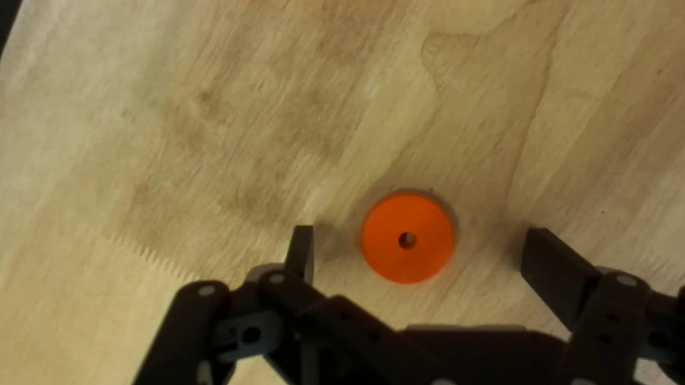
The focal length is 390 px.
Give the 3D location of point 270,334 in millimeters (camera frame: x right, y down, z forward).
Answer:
(-22, 41, 115)

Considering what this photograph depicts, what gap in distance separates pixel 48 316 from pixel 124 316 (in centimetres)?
3.7

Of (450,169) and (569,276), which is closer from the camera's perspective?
(569,276)

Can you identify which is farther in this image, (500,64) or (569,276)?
(500,64)

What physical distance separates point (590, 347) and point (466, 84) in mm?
105

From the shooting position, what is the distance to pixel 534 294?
0.163 metres

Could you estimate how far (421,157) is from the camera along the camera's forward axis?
0.159 meters

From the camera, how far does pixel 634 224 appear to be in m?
0.156

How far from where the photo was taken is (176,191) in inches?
6.66

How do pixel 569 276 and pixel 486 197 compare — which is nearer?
pixel 569 276

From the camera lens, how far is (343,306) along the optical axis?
94mm

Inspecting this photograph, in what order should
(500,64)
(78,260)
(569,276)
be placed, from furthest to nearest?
(78,260) → (500,64) → (569,276)

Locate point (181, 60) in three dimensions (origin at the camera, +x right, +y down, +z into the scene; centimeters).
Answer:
(-6.7, -5.5, 16.1)

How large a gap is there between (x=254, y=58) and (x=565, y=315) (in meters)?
0.148

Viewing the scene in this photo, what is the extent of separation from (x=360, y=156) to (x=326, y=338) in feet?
0.291

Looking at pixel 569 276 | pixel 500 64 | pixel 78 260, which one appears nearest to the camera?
pixel 569 276

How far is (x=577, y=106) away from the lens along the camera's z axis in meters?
0.151

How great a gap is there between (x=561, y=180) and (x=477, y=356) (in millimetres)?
99

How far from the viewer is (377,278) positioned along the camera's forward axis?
167 millimetres

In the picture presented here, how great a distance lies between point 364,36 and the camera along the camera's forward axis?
15.4 cm

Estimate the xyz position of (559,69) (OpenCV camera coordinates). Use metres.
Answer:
(0.082, -0.048, 0.150)

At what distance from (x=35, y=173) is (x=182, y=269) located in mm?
77

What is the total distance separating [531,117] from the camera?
153 millimetres
